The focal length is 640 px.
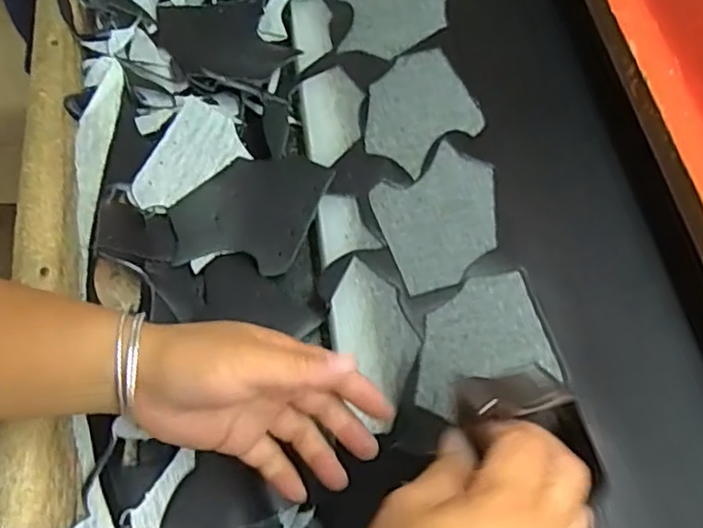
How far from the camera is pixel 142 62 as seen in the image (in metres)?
0.565

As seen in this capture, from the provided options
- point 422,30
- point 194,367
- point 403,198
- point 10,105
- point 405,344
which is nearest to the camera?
point 194,367

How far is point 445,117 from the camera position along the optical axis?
1.871ft

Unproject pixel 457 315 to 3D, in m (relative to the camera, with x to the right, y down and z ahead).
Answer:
(0.078, 0.039, 0.482)

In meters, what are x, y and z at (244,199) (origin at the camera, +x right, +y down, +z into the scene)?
(-0.088, -0.053, 0.517)

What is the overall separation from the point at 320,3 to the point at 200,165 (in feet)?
0.715

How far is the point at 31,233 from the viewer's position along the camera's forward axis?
45.3cm

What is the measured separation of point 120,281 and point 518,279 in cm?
31.1

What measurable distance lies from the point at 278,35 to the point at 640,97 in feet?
1.077

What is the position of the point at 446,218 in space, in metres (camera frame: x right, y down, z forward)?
(0.075, -0.037, 0.526)

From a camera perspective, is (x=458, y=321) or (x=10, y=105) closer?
(x=458, y=321)

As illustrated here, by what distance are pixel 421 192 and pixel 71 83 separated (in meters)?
0.311

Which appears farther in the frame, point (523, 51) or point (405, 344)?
point (523, 51)

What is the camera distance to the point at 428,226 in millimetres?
521

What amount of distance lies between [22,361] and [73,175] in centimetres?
21.0

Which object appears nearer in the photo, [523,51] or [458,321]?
[458,321]

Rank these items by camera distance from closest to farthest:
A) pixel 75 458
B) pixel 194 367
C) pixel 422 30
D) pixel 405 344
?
pixel 194 367
pixel 75 458
pixel 405 344
pixel 422 30

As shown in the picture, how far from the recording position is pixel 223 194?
20.39 inches

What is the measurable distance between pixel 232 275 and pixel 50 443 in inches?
7.28

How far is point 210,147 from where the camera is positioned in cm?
52.4

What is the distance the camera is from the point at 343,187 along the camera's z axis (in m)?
0.525

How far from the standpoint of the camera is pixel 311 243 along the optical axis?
52.8 cm

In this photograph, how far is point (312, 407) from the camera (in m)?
0.384
